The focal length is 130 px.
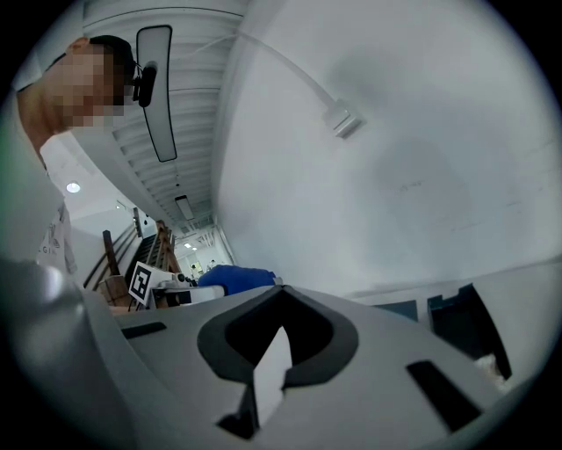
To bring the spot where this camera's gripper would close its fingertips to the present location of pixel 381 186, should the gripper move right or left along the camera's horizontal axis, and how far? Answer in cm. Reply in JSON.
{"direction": "right", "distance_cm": 29.8}

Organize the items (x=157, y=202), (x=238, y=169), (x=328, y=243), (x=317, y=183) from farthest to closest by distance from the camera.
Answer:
(x=157, y=202) > (x=238, y=169) > (x=328, y=243) > (x=317, y=183)

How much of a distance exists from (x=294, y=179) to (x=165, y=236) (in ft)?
10.39

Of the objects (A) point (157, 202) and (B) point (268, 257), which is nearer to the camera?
(B) point (268, 257)

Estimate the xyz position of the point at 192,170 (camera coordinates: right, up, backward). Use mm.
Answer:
(-1482, 879, -1908)

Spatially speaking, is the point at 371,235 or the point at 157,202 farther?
the point at 157,202

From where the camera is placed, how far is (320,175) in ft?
1.59

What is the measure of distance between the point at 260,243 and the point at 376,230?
1.03 meters

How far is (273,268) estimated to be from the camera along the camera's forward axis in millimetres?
1218

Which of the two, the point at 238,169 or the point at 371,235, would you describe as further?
the point at 238,169

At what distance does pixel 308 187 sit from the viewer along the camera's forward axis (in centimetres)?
55.7

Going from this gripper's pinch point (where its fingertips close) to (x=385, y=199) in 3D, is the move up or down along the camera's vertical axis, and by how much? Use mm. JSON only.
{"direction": "up", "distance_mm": 119}

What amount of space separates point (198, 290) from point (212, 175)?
94.65 inches

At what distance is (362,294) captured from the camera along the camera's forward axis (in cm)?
48.7

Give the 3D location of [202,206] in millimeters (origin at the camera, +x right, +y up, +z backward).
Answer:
(-2147, 423, -3309)

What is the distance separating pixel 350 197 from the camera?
41.8cm

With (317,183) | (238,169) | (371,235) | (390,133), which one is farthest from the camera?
(238,169)

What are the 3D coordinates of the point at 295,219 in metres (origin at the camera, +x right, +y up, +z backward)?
(0.076, 0.017, -0.705)

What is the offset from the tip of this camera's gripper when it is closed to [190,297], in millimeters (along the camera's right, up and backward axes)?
(-132, -63, -59)

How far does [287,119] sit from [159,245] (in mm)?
2912

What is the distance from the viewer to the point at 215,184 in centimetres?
207.6

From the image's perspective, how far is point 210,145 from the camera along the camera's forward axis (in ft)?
5.31

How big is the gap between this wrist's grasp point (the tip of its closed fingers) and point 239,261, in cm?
275.9

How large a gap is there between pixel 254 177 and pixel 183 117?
1.17 meters

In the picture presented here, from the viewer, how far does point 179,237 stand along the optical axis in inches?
154.47

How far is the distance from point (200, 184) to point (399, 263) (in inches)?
119.53

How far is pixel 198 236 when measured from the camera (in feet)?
13.64
